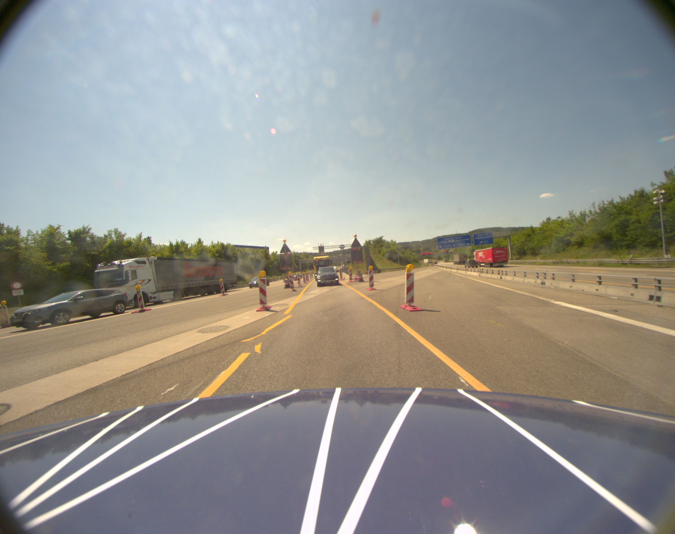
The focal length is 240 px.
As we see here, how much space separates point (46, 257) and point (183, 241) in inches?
1212

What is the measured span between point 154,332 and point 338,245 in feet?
154

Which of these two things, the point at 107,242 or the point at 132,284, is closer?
the point at 132,284

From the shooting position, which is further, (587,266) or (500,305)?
(587,266)

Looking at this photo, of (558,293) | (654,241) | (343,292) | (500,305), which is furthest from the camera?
(654,241)

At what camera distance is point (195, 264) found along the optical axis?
82.7 ft

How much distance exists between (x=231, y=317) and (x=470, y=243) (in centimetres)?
7487

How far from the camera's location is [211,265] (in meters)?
27.7

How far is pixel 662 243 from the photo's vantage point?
28.2m

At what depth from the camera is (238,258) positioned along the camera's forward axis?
230 ft

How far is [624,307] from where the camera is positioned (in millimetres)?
8055

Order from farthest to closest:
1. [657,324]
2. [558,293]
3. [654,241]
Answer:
[654,241] → [558,293] → [657,324]

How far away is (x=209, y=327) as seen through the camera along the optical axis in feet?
24.6

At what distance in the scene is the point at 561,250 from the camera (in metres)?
48.8

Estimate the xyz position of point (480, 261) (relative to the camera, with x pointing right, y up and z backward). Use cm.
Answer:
(3303, 200, -5519)

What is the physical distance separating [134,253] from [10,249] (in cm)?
1327

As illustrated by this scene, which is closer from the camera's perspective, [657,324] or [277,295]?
[657,324]

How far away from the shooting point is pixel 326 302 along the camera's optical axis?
11.6 m

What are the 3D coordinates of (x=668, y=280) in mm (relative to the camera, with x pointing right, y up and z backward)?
(20908, -714, -15012)

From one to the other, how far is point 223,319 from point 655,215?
48.0 meters

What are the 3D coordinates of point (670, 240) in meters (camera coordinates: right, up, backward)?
(39.31, 3.48, -28.08)

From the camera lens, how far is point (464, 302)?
407 inches

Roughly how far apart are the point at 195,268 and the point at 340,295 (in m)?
18.7
